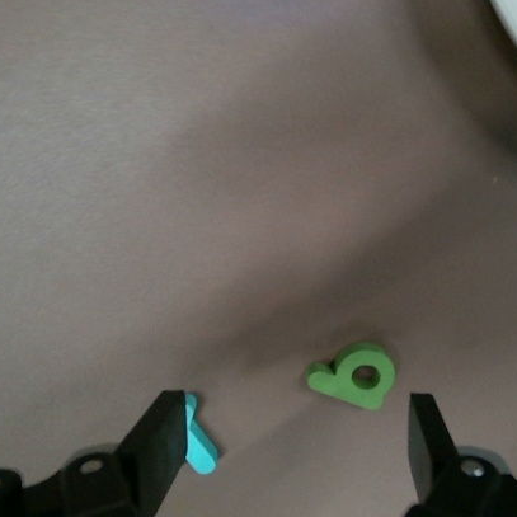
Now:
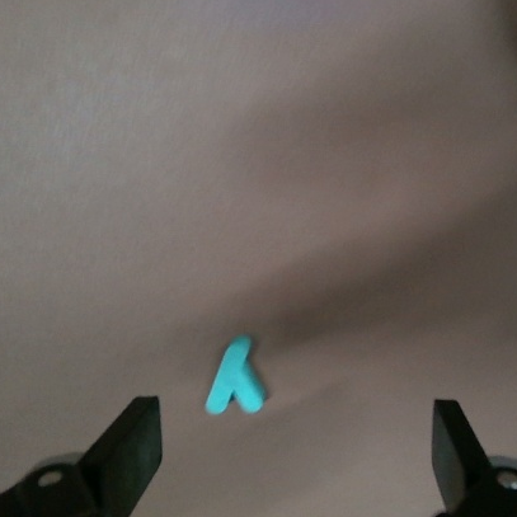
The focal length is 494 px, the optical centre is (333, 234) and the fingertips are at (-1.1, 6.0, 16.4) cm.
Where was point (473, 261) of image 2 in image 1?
[412, 273]
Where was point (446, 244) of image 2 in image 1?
[384, 257]
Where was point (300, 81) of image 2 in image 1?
[223, 95]
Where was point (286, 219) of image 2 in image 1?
[223, 240]
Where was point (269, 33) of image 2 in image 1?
[188, 48]
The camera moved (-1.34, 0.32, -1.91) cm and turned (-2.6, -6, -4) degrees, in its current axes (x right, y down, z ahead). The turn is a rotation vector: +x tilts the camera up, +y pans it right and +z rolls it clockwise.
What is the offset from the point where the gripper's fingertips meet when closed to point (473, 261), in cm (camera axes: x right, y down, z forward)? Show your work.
Match in image 1: (412, 273)
Lens distortion: small
With the camera's turn undone = (412, 273) rotated by (2.6, 6, 4) degrees = (464, 258)
Parallax in x = 464 − 473 = -9 px, too small to triangulate
Depth ≈ 20.2 cm
Right of the camera = (x − centre x) × depth / focal length = (473 − 333) × 20.2 / 494 = 5.7 cm
Down from the camera = (y − centre y) × depth / focal length = (261 − 234) × 20.2 / 494 = 1.1 cm
Offset = (right, down, depth) − fingertips = (5.7, 1.1, 20.2) − (-1.1, 6.0, 16.4) = (6.8, -4.9, 3.8) cm
Between the fingers? no
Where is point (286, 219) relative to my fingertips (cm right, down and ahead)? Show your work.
Match in image 1: (223, 240)
Lens distortion: small
With the camera's turn undone = (223, 240) rotated by (2.6, 6, 4) degrees = (277, 212)
Parallax in x = 277 − 286 = -9 px, too small to triangulate
Depth ≈ 19.6 cm
Right of the camera = (x − centre x) × depth / focal length = (286 − 333) × 19.6 / 494 = -1.9 cm
Down from the camera = (y − centre y) × depth / focal length = (219 − 234) × 19.6 / 494 = -0.6 cm
Offset = (right, down, depth) − fingertips = (-1.9, -0.6, 19.6) − (-1.1, 6.0, 16.4) = (-0.8, -6.6, 3.2) cm
Between the fingers? no
